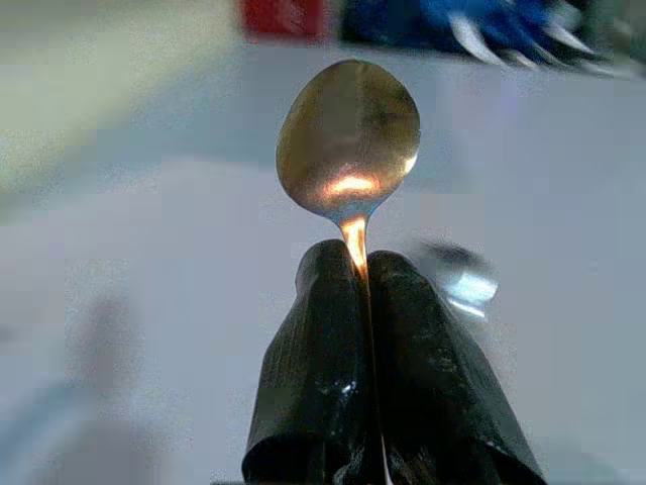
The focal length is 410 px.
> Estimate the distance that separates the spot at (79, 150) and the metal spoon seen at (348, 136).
~325 mm.
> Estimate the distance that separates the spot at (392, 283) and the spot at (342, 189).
~39 mm.
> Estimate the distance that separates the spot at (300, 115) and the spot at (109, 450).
~137 mm.
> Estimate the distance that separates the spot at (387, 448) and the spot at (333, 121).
~81 mm.
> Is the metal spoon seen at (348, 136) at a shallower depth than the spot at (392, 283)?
No.
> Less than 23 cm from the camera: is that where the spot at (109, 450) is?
Yes.
